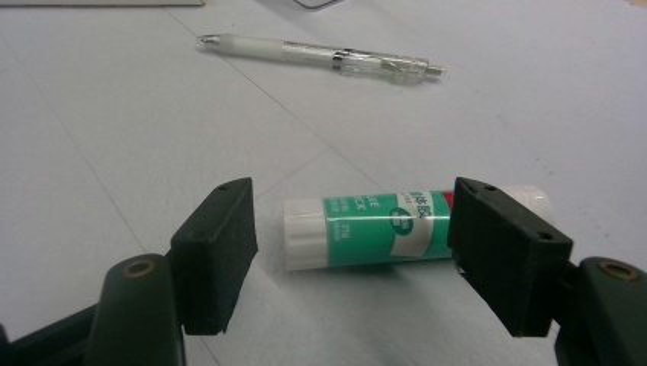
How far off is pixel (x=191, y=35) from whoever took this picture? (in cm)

Approximately 21.5 centimeters

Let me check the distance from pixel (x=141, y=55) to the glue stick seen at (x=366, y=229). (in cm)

Approximately 17.9 centimeters

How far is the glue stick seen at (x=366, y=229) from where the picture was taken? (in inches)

Approximately 4.4 inches

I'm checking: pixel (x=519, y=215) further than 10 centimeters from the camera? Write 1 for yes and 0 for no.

0

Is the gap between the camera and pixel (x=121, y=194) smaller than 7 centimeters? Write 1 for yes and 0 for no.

0

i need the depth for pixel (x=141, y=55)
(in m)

Approximately 0.200 meters

